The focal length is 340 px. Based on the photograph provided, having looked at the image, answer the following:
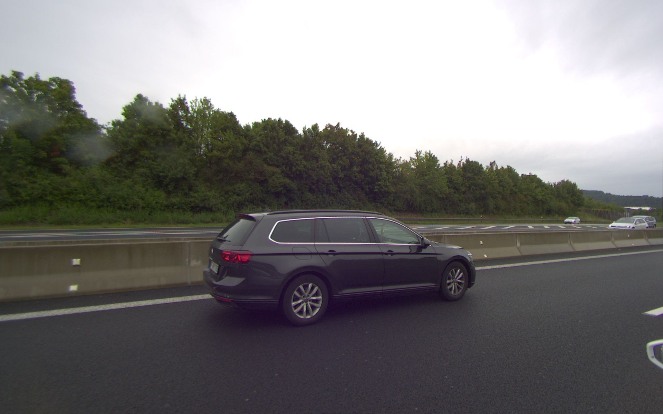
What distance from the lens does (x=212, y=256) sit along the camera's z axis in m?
3.85

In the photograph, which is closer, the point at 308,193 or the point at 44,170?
the point at 44,170

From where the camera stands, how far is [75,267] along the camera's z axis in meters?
5.73

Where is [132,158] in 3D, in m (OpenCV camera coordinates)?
(-21.44, -5.20, 36.11)

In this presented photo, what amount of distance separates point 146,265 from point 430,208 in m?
53.2

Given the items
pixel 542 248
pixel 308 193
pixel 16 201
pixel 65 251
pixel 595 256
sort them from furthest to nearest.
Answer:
1. pixel 308 193
2. pixel 16 201
3. pixel 542 248
4. pixel 595 256
5. pixel 65 251

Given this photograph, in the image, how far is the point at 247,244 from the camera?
4.09 m

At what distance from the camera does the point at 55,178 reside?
2774 cm

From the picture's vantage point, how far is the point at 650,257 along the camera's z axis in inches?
440

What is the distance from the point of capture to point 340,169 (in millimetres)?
45622

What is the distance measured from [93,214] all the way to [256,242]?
3006 centimetres

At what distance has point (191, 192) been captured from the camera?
33.3 meters

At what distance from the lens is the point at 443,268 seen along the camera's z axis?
18.6 ft

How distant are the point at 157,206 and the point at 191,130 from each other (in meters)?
9.17

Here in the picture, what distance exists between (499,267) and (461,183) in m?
57.7

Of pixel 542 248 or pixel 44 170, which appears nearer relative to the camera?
pixel 542 248

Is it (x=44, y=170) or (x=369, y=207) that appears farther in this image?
(x=369, y=207)

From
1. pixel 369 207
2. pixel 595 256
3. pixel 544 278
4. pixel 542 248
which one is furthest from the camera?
pixel 369 207

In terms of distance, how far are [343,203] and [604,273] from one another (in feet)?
121

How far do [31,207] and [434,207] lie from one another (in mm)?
50618

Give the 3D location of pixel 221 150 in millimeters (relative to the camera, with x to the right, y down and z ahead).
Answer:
(-11881, -5980, 35987)

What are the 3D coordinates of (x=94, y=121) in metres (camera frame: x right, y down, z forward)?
(-25.72, -9.03, 36.44)

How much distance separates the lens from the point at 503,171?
74269 mm
